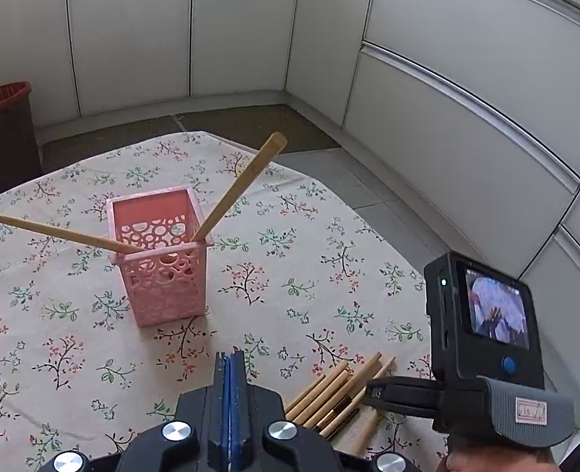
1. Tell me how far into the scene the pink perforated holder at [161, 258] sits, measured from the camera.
Approximately 24.5 cm
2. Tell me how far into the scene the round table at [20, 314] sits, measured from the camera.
Approximately 26.7 cm
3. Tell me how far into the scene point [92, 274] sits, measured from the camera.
Approximately 32.5 cm
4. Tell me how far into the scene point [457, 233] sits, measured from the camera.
Approximately 86.8 cm
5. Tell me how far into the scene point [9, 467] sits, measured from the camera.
Approximately 15.9 cm
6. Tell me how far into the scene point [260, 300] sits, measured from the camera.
Approximately 34.4 cm
